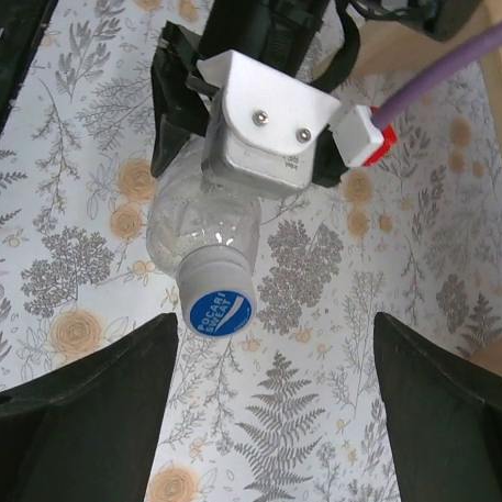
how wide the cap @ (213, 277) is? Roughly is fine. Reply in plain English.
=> Roughly 3cm.
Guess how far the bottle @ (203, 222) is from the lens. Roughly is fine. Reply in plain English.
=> The bottle @ (203, 222) sits about 19cm away.
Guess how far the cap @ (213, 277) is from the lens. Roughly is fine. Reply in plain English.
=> Close to 17cm.
